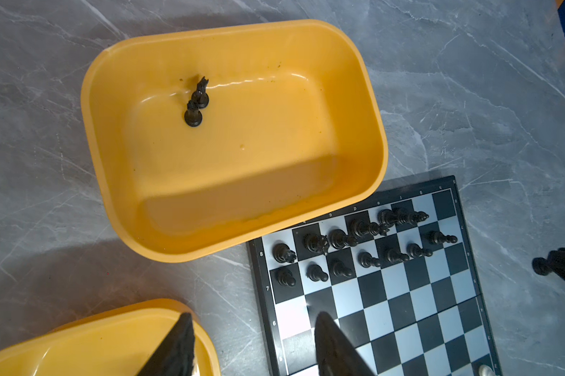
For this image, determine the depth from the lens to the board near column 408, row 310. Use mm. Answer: Roughly 273 mm
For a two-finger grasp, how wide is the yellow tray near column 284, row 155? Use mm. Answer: Roughly 163 mm
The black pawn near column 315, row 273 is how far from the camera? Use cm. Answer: Roughly 24.1 cm
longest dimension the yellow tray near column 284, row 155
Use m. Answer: Roughly 0.244 m
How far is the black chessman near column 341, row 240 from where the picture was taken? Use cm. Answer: Roughly 24.7 cm
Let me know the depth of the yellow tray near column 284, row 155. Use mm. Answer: Roughly 270 mm
